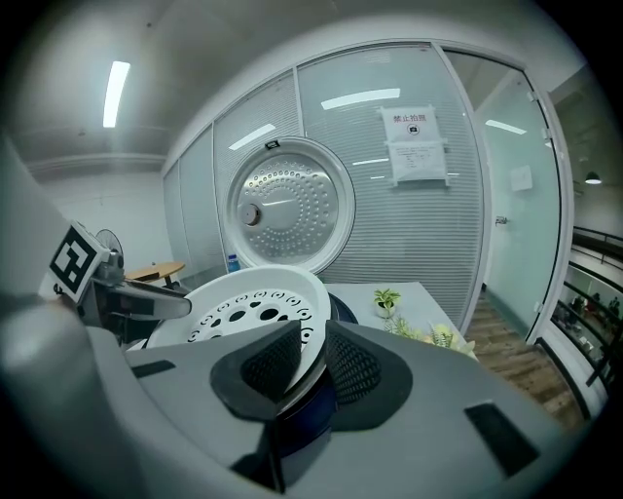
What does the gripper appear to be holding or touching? A white perforated basket
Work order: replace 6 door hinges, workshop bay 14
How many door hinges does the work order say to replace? The work order says to replace 6 door hinges.
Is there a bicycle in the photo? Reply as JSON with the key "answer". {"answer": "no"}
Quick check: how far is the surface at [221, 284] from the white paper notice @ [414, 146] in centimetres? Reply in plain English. I'd say 104.1 cm.
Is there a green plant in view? Yes, there is.
